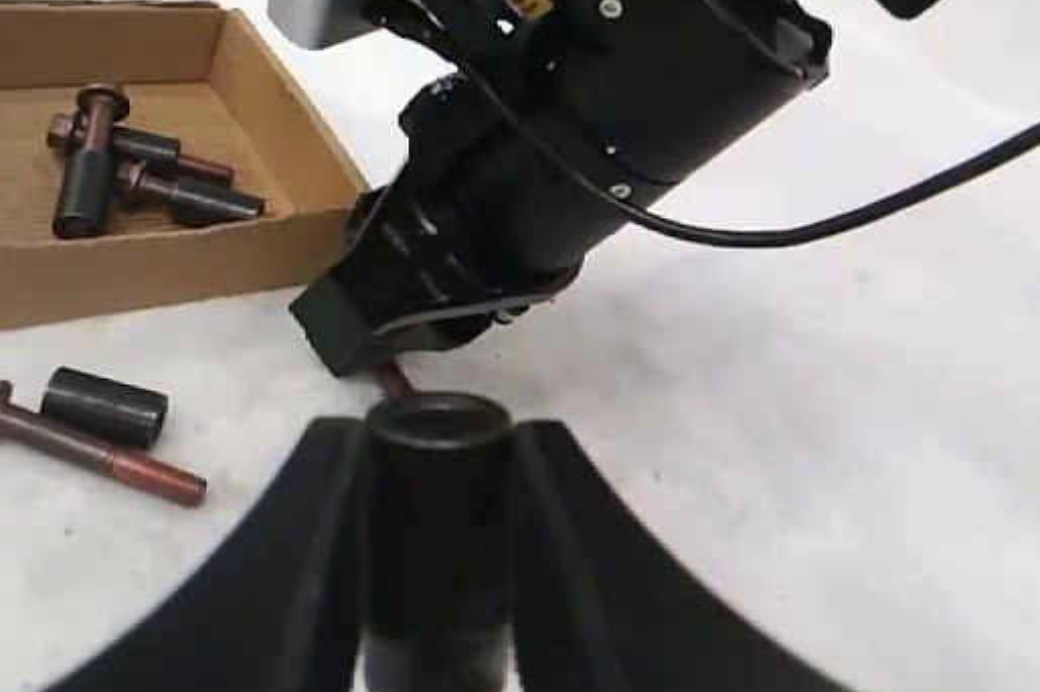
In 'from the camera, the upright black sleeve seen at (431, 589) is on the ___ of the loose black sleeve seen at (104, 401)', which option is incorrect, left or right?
left
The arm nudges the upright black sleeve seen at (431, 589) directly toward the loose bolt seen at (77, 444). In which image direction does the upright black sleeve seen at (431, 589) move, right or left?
left
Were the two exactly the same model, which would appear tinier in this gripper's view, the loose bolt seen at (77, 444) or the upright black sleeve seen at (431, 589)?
the loose bolt
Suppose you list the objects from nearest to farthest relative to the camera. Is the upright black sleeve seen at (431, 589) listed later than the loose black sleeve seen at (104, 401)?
no
